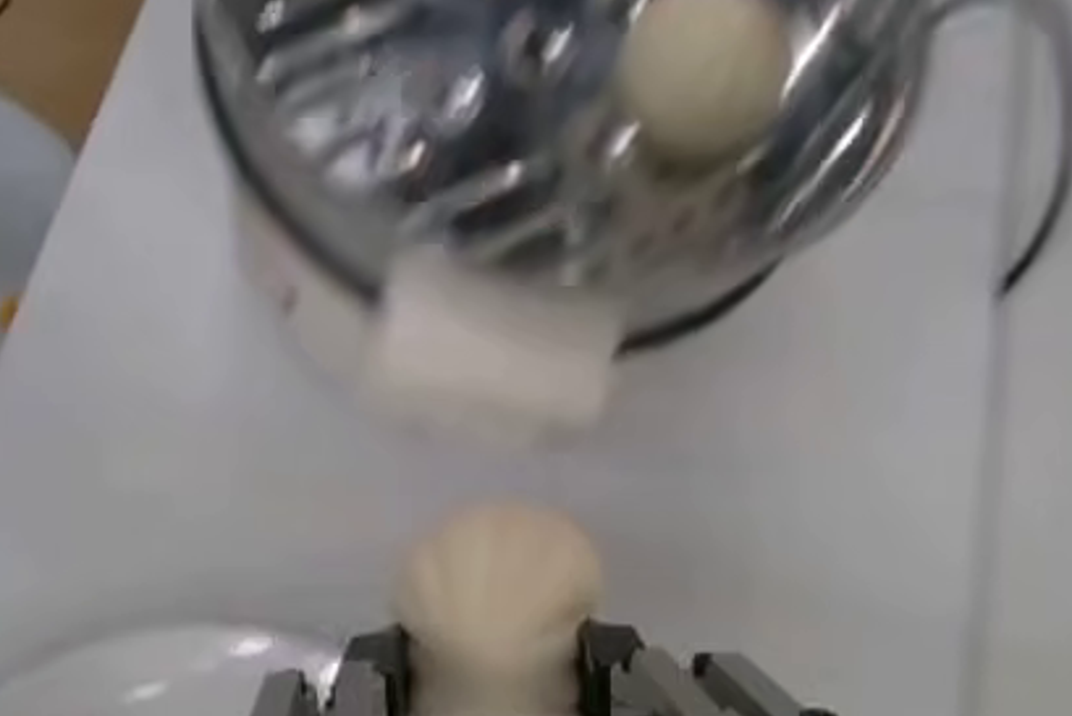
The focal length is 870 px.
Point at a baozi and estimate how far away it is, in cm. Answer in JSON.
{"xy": [714, 56], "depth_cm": 35.6}
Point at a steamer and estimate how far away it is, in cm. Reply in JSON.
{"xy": [496, 108], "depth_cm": 38.0}
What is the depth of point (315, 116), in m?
0.36
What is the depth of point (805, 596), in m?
0.53
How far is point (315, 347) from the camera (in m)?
0.48
